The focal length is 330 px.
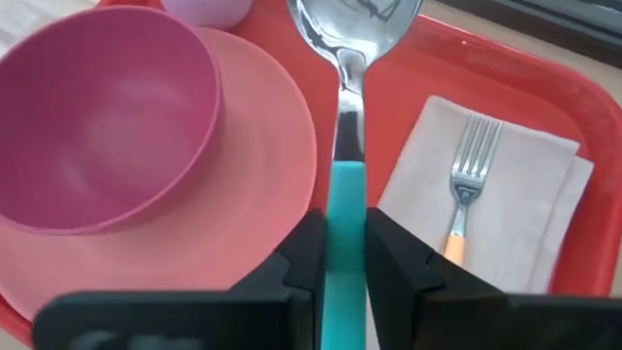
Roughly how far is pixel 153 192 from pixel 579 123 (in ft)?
1.090

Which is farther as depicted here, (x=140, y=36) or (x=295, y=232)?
(x=140, y=36)

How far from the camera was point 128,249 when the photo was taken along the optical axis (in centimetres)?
23.5

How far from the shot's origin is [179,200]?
19.5 cm

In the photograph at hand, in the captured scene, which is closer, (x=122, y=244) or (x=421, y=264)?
(x=421, y=264)

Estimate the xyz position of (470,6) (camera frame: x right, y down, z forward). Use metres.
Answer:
(0.151, -0.159, 0.311)

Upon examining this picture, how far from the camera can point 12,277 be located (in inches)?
8.66

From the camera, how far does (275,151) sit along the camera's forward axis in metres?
0.257

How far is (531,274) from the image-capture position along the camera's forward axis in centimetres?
21.3

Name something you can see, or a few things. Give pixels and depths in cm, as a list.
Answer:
- teal-handled spoon (345,144): 10.7 cm

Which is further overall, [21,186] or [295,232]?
[21,186]

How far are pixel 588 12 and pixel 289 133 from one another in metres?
0.285

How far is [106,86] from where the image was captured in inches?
9.53

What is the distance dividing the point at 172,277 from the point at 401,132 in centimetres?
20.0

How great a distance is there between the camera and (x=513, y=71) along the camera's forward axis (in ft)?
0.913

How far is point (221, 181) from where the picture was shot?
0.254 meters

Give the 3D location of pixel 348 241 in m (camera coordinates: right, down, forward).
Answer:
(0.011, 0.019, 0.095)

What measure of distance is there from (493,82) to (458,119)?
0.201ft
